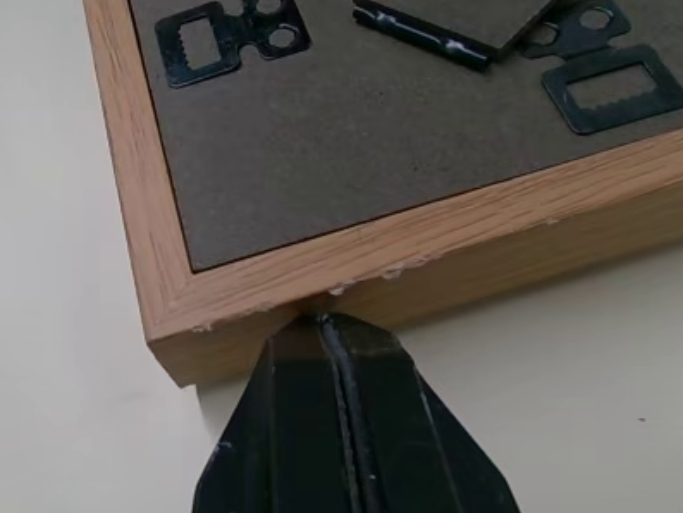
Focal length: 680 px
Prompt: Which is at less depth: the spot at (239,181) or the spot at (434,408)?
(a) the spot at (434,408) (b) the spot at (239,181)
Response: (a) the spot at (434,408)

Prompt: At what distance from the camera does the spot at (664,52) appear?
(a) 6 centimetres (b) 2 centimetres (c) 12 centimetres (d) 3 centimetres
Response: (c) 12 centimetres

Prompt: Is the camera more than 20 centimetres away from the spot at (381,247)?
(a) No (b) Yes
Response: (a) No

